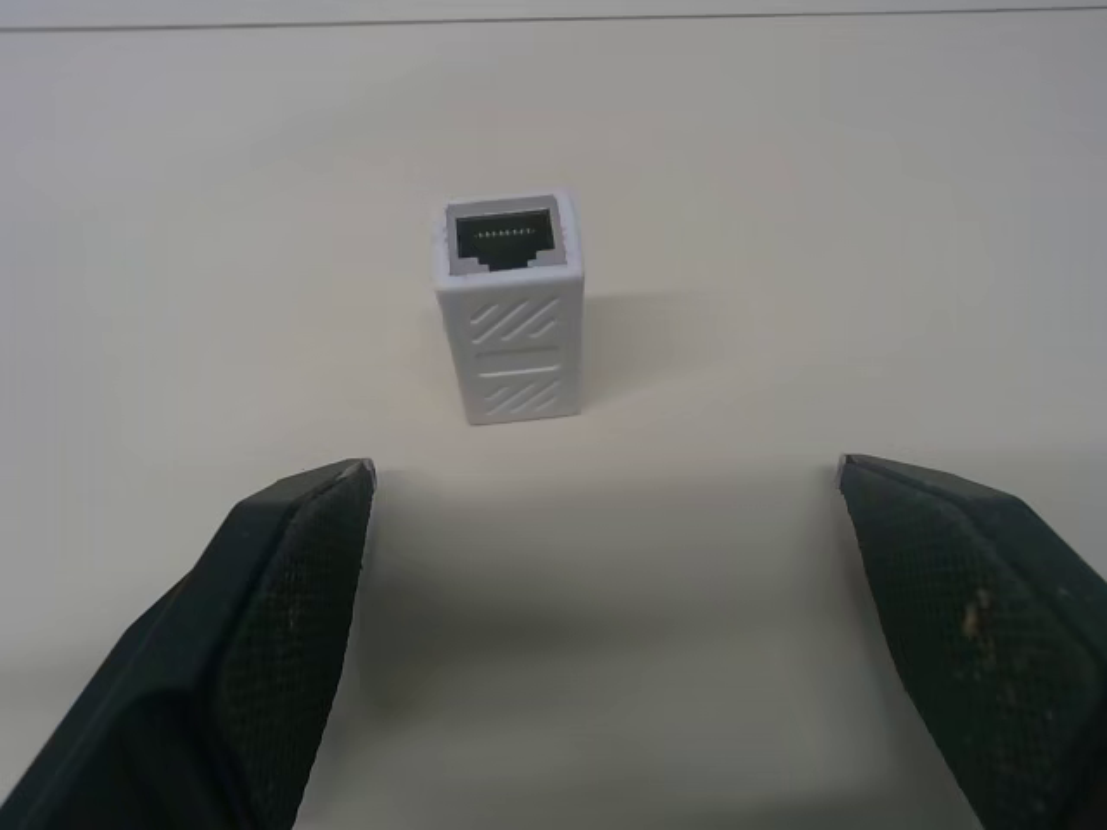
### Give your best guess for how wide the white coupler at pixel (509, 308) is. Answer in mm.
18 mm.

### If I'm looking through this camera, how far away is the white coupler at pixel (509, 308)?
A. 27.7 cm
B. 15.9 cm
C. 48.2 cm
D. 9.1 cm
D

